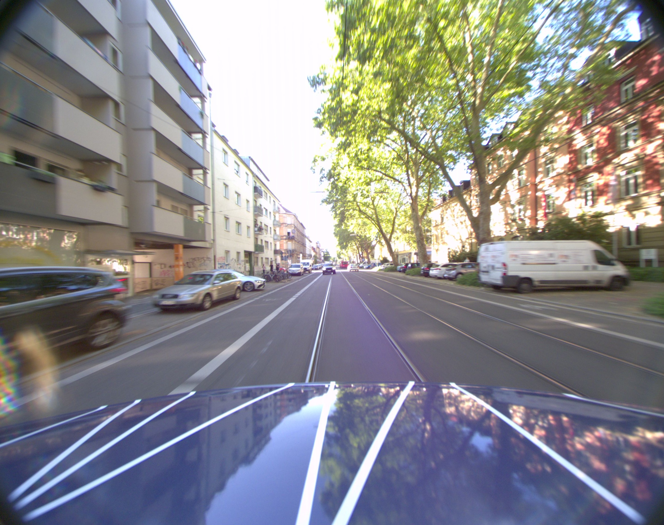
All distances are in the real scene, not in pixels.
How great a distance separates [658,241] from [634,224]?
70.3 inches

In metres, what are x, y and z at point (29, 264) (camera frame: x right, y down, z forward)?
(-11.09, -0.03, 8.50)

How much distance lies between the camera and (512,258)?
10.5 meters

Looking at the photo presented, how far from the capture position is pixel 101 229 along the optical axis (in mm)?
11170

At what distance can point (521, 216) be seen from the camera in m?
25.7

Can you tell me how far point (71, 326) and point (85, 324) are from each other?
206 mm

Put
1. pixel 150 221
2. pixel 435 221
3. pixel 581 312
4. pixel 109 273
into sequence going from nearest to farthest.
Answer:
pixel 581 312 → pixel 109 273 → pixel 150 221 → pixel 435 221

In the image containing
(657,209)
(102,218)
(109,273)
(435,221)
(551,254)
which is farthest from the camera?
(435,221)

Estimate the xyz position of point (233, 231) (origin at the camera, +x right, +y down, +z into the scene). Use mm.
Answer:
(-10801, -3573, 25172)

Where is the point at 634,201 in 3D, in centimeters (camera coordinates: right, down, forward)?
(2075, -439, 1607)

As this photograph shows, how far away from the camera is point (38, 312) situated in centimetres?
378

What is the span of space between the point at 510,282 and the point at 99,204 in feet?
58.8

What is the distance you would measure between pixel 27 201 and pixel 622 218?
31.9m

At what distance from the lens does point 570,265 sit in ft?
34.5

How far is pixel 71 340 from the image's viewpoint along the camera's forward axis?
4.20m

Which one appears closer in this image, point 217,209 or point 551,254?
point 551,254

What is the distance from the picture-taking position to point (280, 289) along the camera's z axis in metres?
17.1

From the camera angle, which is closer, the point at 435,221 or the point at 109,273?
the point at 109,273

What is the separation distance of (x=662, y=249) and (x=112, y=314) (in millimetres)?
27367

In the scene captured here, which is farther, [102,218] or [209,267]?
[209,267]

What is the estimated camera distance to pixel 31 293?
3796 millimetres

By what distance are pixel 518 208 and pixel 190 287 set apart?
31700 millimetres

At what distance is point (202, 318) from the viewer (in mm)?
8135
